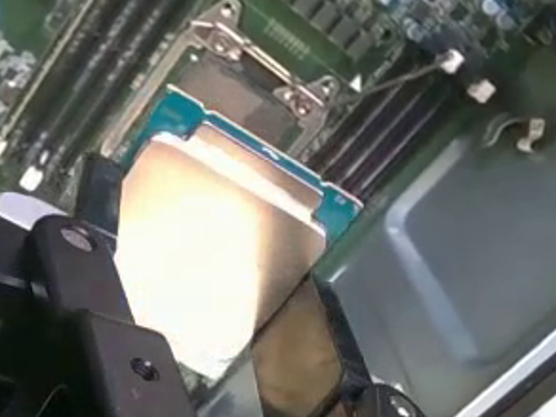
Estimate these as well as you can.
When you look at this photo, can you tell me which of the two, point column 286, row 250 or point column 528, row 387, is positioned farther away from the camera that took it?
point column 528, row 387

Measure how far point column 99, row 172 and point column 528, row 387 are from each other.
165 mm

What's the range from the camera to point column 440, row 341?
287 mm

